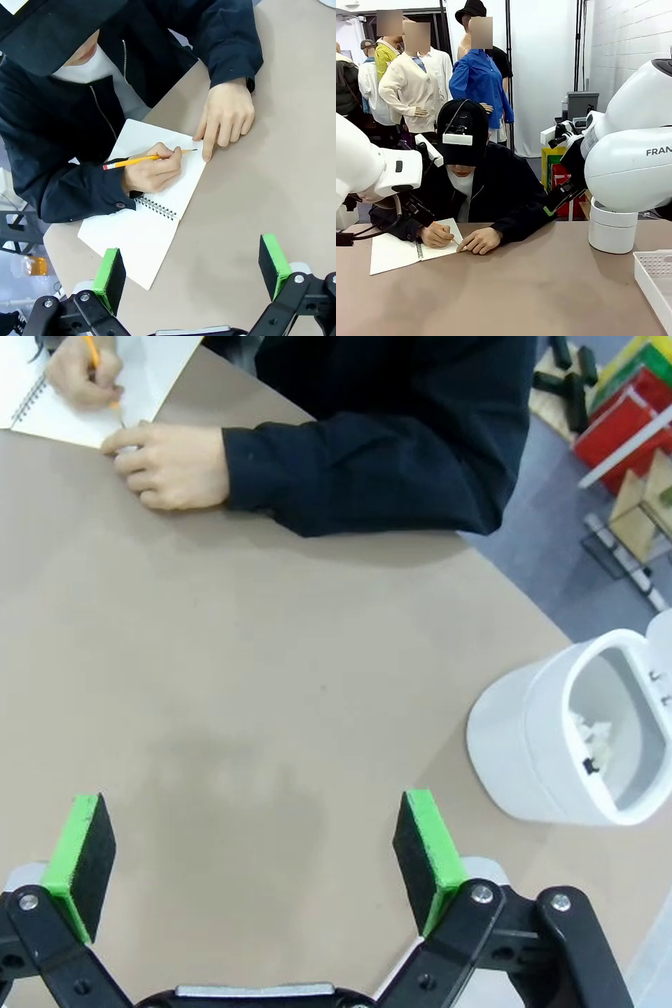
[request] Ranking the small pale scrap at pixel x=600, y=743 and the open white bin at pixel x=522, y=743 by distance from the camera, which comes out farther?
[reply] Probably the small pale scrap.
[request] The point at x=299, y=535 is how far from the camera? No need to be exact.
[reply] Roughly 44 centimeters.
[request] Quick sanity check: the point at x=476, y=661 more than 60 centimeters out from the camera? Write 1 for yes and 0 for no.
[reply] 0
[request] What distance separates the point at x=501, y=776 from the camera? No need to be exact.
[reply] Its depth is about 39 centimeters.
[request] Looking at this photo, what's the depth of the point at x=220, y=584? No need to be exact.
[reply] Roughly 41 centimeters.
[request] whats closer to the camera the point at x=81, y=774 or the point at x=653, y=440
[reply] The point at x=81, y=774 is the nearer one.
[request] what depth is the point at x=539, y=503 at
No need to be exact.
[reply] I'd say 170 centimeters.
